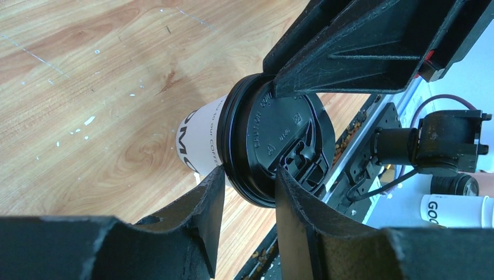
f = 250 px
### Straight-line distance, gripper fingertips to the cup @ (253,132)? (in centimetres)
2.6 centimeters

